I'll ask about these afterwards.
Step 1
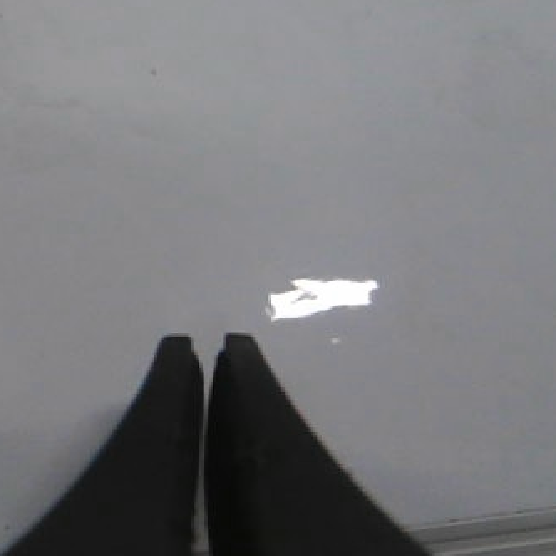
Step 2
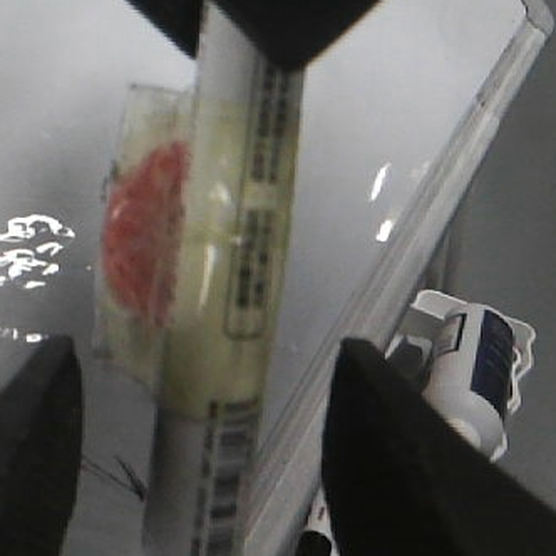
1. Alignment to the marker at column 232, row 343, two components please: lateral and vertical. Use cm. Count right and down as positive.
0.4, -1.2
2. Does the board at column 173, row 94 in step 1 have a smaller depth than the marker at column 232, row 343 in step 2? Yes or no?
No
